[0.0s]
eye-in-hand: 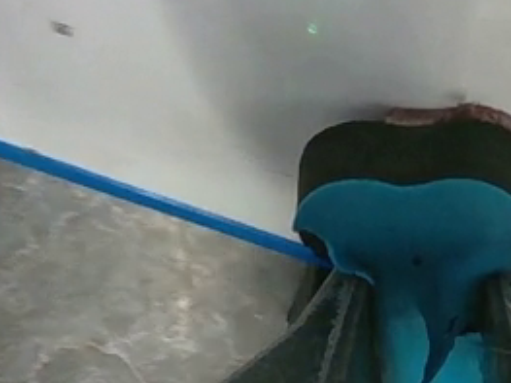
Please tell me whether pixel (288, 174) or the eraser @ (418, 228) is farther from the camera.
Pixel (288, 174)
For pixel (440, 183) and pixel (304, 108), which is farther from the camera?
Pixel (304, 108)
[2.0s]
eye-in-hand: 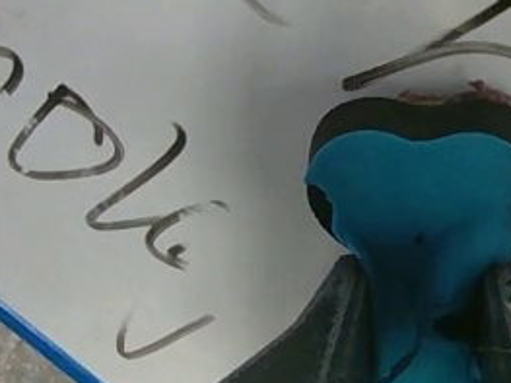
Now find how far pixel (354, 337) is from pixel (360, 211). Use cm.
2.2 cm
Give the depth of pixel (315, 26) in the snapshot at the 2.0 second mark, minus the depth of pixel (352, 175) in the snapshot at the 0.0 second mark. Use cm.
2.6 cm
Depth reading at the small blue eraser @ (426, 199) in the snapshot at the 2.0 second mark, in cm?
12.6 cm
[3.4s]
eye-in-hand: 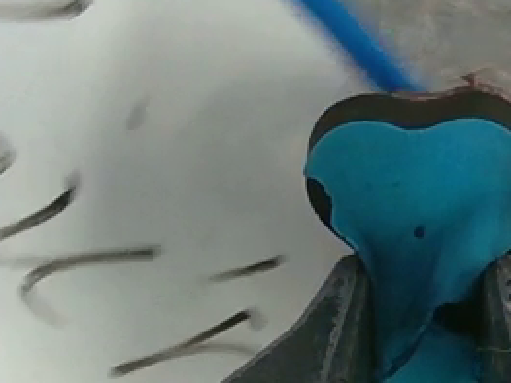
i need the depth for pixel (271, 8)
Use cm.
16.7 cm
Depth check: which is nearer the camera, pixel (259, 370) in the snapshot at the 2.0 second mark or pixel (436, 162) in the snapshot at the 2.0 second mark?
Pixel (259, 370) in the snapshot at the 2.0 second mark
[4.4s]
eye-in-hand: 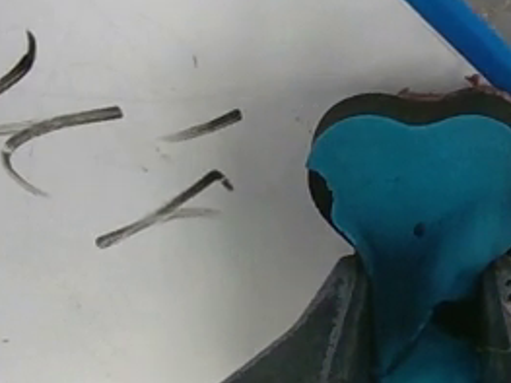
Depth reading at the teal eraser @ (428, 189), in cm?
12.5 cm
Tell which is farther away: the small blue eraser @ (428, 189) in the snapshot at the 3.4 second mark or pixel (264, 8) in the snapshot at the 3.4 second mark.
Pixel (264, 8) in the snapshot at the 3.4 second mark
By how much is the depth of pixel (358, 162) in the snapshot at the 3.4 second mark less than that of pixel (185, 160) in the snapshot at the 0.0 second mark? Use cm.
3.7 cm
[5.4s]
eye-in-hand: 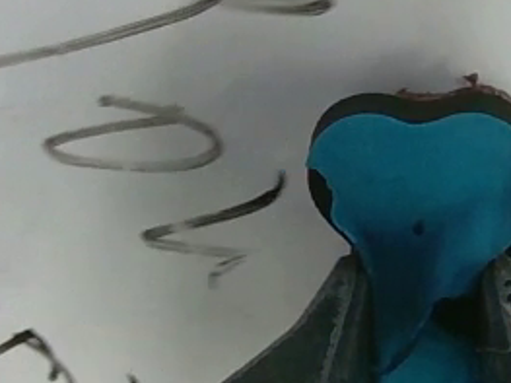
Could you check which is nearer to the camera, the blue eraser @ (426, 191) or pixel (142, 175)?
The blue eraser @ (426, 191)
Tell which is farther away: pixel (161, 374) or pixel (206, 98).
Pixel (161, 374)
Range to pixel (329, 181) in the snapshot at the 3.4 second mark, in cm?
12.8 cm
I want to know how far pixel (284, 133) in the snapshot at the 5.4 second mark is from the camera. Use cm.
15.9 cm
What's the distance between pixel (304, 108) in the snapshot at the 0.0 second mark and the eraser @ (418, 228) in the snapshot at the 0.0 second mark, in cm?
3.0 cm
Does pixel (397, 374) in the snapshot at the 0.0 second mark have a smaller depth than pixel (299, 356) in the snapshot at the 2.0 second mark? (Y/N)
N
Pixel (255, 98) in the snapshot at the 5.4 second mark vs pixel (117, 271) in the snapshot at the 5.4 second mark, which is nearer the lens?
Pixel (255, 98) in the snapshot at the 5.4 second mark
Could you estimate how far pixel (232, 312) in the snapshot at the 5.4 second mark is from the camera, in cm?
18.1 cm
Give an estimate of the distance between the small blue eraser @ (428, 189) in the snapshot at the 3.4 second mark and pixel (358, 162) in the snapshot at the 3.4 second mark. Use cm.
1.1 cm
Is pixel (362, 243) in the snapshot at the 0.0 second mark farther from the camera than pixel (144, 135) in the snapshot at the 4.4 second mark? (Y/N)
N
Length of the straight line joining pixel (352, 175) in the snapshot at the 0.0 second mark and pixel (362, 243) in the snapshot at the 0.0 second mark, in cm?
1.2 cm
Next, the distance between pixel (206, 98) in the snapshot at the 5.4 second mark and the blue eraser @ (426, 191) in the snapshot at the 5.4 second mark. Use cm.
5.3 cm
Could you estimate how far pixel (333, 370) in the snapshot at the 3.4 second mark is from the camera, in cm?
9.5 cm
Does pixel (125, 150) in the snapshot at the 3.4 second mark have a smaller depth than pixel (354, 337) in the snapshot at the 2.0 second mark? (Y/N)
N
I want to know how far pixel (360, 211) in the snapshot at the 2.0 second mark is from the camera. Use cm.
12.8 cm
